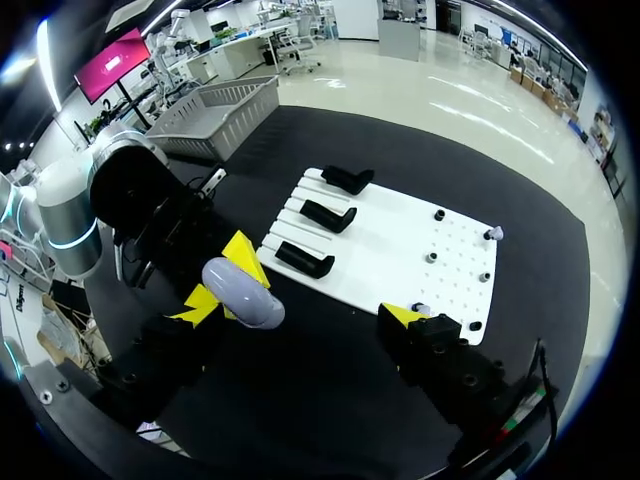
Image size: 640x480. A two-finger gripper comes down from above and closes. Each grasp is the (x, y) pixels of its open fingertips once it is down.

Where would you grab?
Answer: [[320, 235], [335, 207]]

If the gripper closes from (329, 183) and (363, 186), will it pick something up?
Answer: No

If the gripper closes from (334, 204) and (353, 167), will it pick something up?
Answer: Yes

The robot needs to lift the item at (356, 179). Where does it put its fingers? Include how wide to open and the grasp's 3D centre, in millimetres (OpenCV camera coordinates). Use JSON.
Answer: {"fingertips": [[317, 178], [378, 191]], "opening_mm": 86, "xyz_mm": [51, -65, 273]}

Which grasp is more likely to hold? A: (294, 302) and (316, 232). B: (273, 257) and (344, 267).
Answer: B

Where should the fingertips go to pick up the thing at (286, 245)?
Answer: [[269, 259], [347, 268]]

